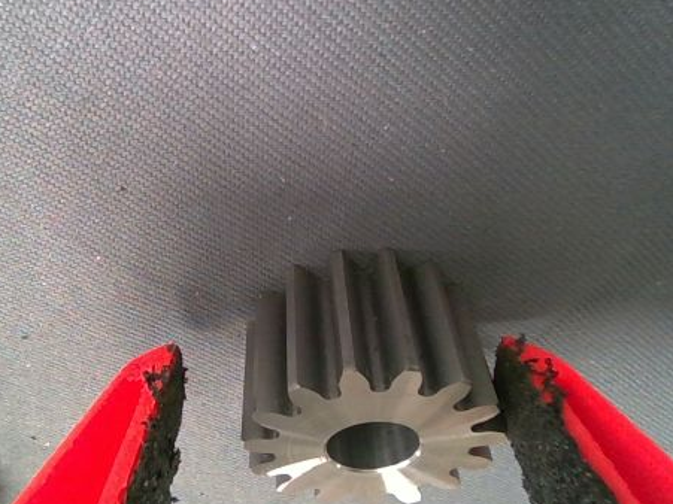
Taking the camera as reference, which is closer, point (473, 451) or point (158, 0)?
point (158, 0)

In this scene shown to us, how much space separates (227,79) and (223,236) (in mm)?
28

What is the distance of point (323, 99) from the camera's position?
78 millimetres

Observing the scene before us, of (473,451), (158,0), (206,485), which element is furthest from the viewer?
(206,485)

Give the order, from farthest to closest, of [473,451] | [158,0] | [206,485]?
[206,485] > [473,451] > [158,0]

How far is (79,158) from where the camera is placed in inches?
3.20

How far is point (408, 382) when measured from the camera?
8.2 cm

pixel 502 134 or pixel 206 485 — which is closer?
pixel 502 134

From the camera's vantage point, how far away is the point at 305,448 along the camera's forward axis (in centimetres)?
9.2

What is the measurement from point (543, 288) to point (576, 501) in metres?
0.04

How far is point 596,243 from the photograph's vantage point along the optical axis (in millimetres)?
101

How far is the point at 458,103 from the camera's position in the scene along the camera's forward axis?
0.264ft

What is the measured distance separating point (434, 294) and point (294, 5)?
5.1cm

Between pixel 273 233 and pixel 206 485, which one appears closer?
pixel 273 233

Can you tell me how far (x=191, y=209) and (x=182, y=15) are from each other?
0.03 meters

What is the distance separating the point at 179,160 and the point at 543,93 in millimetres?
53

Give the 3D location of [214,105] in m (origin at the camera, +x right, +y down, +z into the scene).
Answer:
(-0.017, -0.020, 0.077)

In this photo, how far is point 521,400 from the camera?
8.6cm

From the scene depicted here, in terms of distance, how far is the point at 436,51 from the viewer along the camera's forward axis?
2.94 inches

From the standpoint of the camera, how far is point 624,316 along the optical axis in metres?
0.12

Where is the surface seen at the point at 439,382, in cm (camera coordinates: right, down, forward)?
(1.5, 1.9, 8.6)

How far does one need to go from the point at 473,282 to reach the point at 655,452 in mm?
41

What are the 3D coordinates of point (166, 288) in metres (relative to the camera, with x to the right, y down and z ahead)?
(-0.030, 0.006, 0.101)
